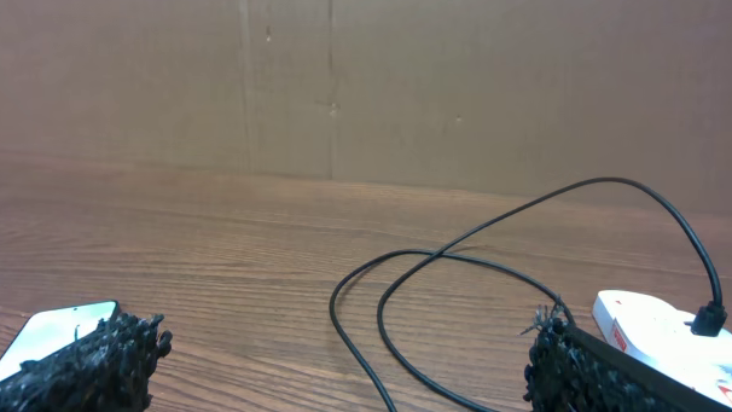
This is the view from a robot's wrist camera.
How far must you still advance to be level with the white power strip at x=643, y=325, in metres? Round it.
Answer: 0.14 m
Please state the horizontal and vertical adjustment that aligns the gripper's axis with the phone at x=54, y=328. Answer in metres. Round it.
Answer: 0.26 m to the left and 0.18 m down
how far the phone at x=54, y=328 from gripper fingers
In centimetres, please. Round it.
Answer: 37 cm
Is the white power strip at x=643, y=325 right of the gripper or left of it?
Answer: right
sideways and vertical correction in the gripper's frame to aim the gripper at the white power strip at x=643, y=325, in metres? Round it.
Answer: 0.21 m to the right and 0.13 m down
